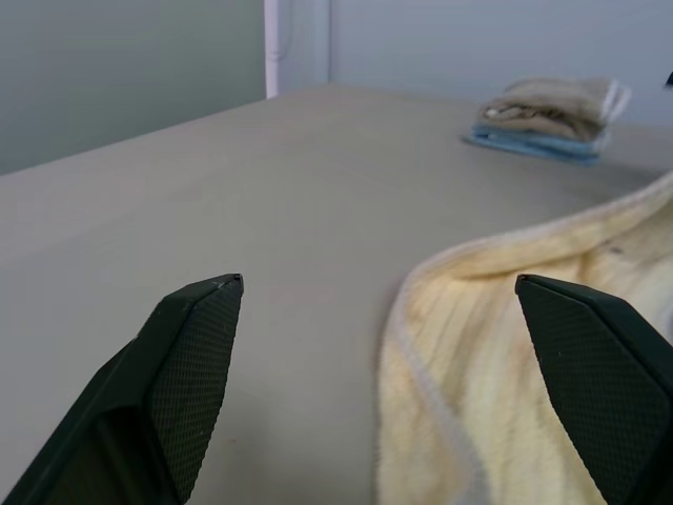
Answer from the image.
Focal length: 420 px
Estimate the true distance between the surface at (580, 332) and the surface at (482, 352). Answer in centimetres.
13.9
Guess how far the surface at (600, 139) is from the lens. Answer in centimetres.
46.9
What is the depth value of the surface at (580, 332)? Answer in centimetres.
7.8
